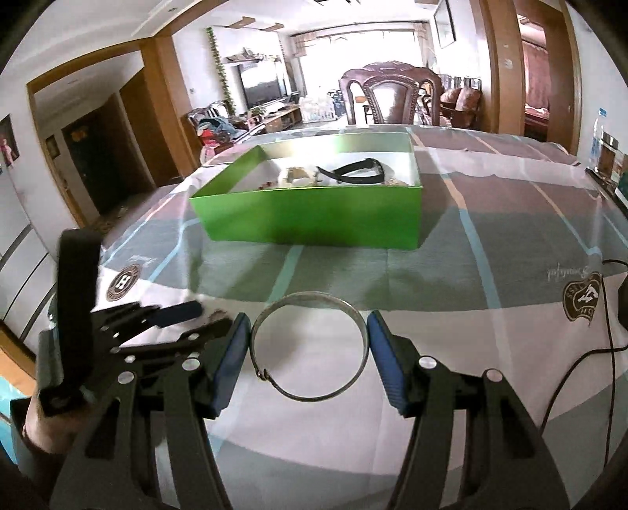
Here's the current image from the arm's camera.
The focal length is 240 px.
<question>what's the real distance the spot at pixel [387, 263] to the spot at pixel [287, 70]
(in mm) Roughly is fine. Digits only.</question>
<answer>6139</answer>
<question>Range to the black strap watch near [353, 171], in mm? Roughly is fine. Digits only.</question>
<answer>374</answer>
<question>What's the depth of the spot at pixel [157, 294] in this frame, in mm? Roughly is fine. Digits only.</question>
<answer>264</answer>
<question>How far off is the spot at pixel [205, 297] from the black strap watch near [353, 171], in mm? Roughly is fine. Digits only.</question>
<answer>290</answer>
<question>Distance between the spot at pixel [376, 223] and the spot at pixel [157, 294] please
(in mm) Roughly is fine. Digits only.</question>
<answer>275</answer>
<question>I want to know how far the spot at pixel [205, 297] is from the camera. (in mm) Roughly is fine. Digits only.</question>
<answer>246</answer>
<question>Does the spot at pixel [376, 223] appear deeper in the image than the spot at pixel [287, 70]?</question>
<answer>no</answer>
